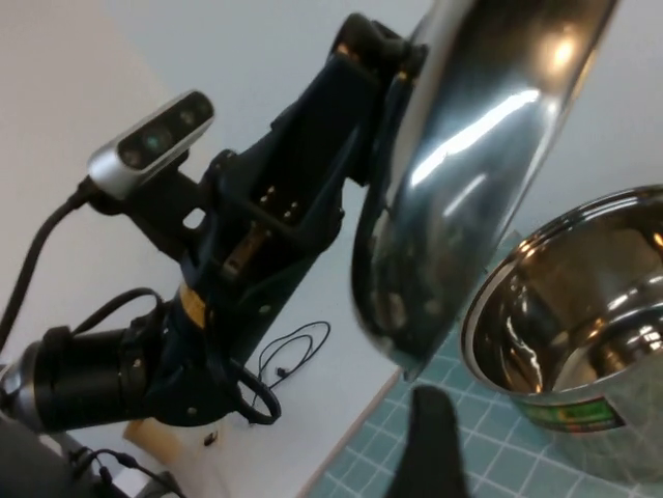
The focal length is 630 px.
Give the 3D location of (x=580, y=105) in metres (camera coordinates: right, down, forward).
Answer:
(0.261, -0.163, 0.659)

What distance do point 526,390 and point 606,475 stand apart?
0.307 feet

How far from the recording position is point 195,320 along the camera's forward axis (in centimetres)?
30.8

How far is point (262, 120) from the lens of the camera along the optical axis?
1.136m

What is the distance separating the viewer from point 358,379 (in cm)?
84.5

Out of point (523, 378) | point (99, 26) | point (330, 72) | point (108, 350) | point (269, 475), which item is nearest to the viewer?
point (330, 72)

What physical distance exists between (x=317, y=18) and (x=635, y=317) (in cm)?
54.4

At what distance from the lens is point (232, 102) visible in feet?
3.822

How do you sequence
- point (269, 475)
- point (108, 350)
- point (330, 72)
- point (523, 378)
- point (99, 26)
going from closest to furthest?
point (330, 72)
point (108, 350)
point (523, 378)
point (269, 475)
point (99, 26)

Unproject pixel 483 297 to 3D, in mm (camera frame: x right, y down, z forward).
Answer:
(143, 32, 586)

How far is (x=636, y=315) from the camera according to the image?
586 mm

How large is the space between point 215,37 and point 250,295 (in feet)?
2.856

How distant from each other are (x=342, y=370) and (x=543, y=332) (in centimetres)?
35.6

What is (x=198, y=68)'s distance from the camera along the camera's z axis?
1.173 metres

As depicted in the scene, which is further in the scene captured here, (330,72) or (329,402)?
(329,402)

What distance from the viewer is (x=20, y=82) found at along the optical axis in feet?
3.619

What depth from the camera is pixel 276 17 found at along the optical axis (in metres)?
0.902

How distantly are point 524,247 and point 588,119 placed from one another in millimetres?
173

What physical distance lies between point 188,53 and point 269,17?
299mm

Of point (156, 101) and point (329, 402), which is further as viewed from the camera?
point (156, 101)

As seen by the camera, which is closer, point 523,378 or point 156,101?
point 523,378

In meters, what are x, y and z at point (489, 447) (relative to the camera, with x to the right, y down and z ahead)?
(0.154, 0.179, 0.611)

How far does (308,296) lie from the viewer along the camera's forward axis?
117.1 centimetres
